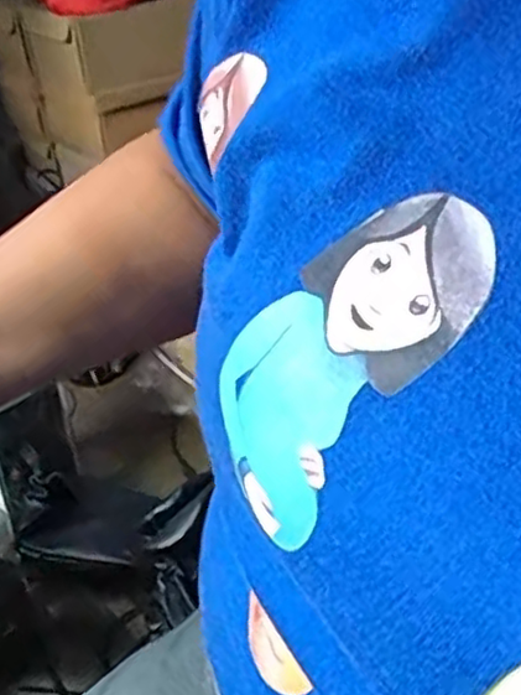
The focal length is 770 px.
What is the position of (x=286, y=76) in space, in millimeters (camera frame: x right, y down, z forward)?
(7, -76, 211)

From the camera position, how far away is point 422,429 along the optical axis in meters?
0.15

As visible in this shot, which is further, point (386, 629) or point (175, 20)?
point (175, 20)

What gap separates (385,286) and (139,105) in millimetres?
999

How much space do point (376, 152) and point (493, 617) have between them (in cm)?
10.8

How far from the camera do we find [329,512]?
0.17m

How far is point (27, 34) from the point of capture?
1.07 m

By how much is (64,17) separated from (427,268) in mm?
959

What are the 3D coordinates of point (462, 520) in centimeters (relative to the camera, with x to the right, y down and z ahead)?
(3.7, 3.1, 14.3)

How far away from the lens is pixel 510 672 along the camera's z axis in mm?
129

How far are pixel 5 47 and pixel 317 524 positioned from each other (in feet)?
3.83

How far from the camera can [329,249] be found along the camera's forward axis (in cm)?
18.6

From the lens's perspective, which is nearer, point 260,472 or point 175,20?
point 260,472

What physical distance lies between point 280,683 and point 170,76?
1.04m

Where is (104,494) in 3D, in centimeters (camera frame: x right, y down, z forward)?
(-18.1, 17.0, 89.7)

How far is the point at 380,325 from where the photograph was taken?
169mm

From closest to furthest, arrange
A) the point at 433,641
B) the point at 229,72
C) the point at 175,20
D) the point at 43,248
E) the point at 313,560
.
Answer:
the point at 433,641 < the point at 313,560 < the point at 229,72 < the point at 43,248 < the point at 175,20

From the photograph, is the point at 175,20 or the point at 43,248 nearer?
the point at 43,248

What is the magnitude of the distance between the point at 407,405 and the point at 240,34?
5.20 inches

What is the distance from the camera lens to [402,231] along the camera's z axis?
17.7 cm

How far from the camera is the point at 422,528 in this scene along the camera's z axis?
0.15 meters

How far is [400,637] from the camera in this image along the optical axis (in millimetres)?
150

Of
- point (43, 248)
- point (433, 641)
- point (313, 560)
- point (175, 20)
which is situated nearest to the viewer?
point (433, 641)
